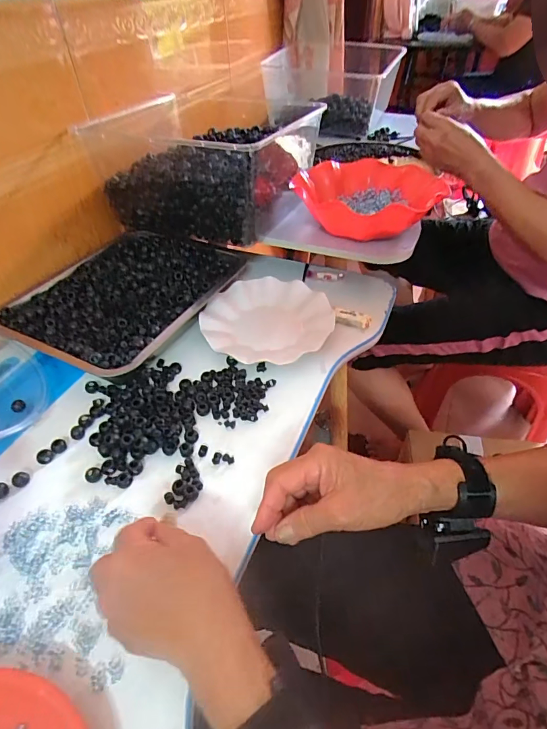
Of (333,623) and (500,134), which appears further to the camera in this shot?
(500,134)

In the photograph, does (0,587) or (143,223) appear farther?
(143,223)

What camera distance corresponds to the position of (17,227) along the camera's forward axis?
550 mm

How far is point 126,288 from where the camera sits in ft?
1.876

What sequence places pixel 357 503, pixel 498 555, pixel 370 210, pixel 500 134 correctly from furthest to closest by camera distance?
pixel 500 134 > pixel 370 210 > pixel 498 555 > pixel 357 503

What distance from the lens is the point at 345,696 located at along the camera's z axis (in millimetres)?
421

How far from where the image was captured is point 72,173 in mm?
624

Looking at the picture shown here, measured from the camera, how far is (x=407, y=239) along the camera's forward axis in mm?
643

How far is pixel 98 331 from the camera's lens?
54.0cm

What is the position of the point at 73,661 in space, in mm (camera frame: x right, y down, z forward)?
(-152, 225, 313)

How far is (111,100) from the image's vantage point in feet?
2.590

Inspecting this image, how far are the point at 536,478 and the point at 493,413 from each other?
3.486 ft

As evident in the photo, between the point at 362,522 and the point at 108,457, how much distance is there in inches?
10.64

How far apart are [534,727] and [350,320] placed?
442mm

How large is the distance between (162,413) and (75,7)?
0.578 metres

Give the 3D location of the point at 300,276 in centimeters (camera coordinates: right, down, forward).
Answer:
(4.6, -15.2, 71.2)

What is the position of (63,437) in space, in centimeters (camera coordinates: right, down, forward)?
(-23.3, 8.1, 45.7)

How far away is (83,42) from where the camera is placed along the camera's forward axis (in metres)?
0.635

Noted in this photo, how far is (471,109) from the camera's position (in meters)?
0.801

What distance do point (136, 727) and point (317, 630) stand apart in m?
0.212

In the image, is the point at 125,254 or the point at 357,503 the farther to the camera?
the point at 125,254

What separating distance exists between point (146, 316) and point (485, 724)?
529 millimetres

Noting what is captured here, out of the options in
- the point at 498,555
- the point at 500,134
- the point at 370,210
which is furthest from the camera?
the point at 500,134
